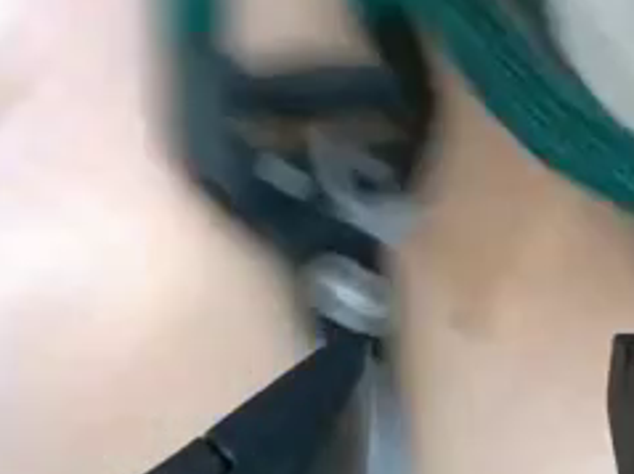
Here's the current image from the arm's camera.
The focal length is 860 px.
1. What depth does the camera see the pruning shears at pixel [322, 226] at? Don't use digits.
one hundred forty-three millimetres
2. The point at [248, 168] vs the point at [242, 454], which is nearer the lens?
the point at [242, 454]
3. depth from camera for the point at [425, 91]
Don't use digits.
one hundred fifty-four millimetres
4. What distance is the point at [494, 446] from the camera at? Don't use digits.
one hundred forty-nine millimetres
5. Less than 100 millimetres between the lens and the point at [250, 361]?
no
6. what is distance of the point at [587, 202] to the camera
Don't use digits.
one hundred sixty-two millimetres
